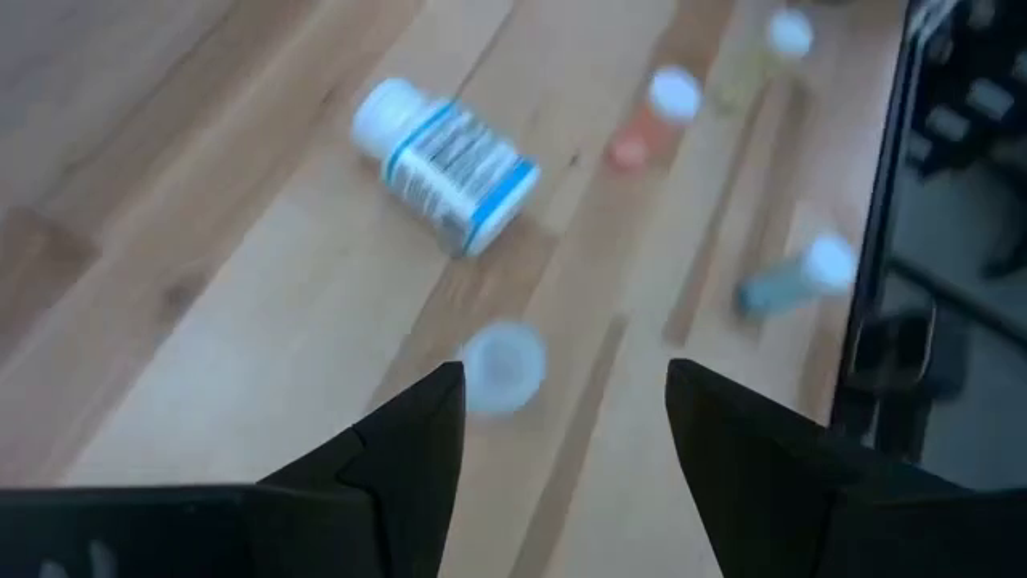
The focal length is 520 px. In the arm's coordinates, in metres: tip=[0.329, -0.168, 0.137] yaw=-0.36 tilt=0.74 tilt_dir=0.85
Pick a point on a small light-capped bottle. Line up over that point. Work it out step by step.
Small light-capped bottle: pixel (501, 368)
Going straight down, the gripper lands at: (445, 434)
Gap right in the image ≈ 0.010 m
Gap up in the image ≈ 0.020 m
Image right, in the arm's axes = (cos(yaw), sin(yaw)) = (cos(-0.36), sin(-0.36)) = (0.936, -0.352)
Image up, in the arm's axes = (-sin(yaw), cos(yaw)) = (0.352, 0.936)
Move = gap right · image right + gap up · image up = 0.010 · (0.936, -0.352) + 0.020 · (0.352, 0.936) = (0.016, 0.015) m
Goal = tip + move = (0.329, -0.168) + (0.016, 0.015) = (0.345, -0.153) m
Distance to move = √(0.016² + 0.015²) = 0.022 m
Lined up before moving (within 0.02 m)? 0.022 ≥ 0.02, so no
